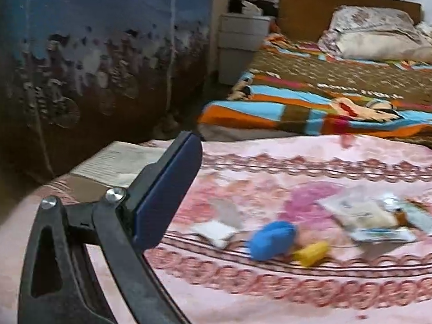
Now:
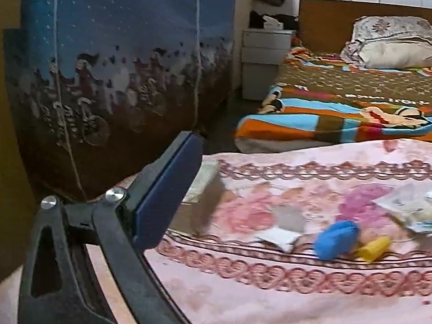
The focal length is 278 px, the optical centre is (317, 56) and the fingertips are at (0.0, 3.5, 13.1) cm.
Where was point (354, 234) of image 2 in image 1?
[290, 236]
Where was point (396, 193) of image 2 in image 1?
[345, 194]
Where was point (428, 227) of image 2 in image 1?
[373, 235]
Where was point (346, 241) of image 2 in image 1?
[281, 242]
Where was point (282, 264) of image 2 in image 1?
[214, 260]
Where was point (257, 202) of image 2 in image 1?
[202, 193]
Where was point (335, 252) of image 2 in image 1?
[269, 253]
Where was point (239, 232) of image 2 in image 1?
[179, 223]
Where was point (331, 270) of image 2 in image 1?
[263, 272]
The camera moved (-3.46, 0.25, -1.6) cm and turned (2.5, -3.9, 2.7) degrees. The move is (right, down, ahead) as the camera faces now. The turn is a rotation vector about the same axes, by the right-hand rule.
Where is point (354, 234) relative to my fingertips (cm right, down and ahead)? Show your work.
Same point in image 1: (290, 236)
Lens distortion: too large to triangulate
Depth ≈ 20.5 cm
Right of the camera ≈ 3.2 cm
Down from the camera ≈ 15.6 cm
Offset = (right, down, depth) − fingertips = (3.2, 15.6, 20.5) − (0.0, 3.5, 13.1) = (3.2, 12.1, 7.4) cm
If I closed now, would that point be between the fingertips? no
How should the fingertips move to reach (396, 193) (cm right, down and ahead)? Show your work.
Same point in image 1: (345, 194)
Lens distortion: too large to triangulate
Depth ≈ 27.8 cm
Right of the camera ≈ 9.0 cm
Down from the camera ≈ 15.6 cm
Offset = (right, down, depth) − fingertips = (9.0, 15.6, 27.8) − (0.0, 3.5, 13.1) = (9.0, 12.1, 14.7) cm
If I closed now, would that point be between the fingertips? no
